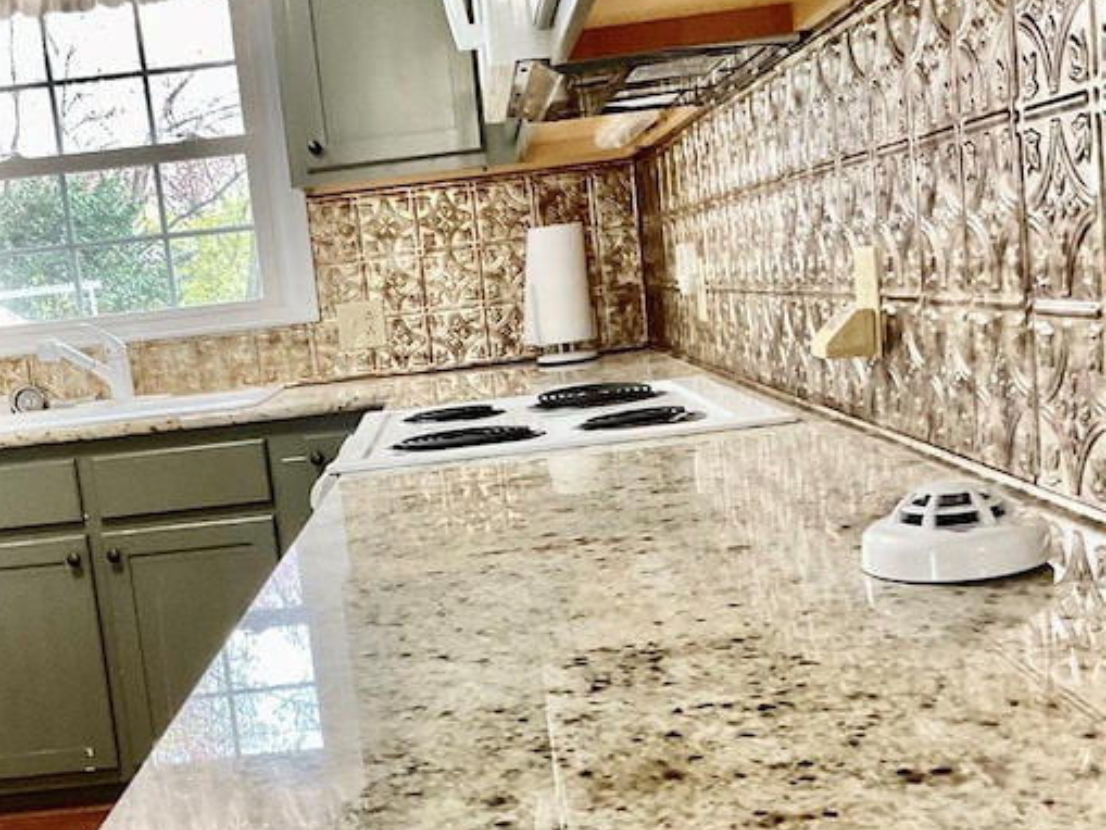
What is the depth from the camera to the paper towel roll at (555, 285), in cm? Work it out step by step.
Edges: (550, 224), (562, 365)
Real size across the view ≈ 31.8 cm
Size in pixels = √((562 − 550)² + (365 − 224)²) = 142 px
Focal length ≈ 1450 px
Depth = focal length × real size ÷ size in pixels = 1450 × 31.8 ÷ 142 = 324.7 cm
